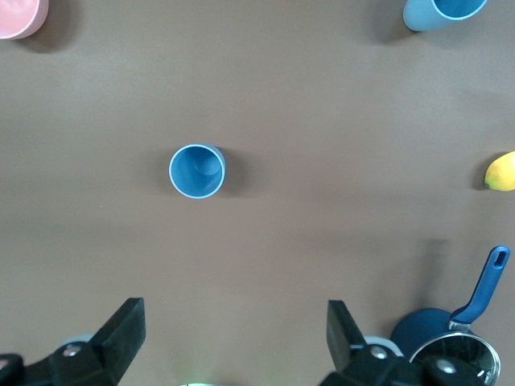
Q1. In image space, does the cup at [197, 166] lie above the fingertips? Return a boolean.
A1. true

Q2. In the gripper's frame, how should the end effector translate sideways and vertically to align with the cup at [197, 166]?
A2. left 93mm, up 63mm

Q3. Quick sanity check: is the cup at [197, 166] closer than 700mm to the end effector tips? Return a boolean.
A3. true

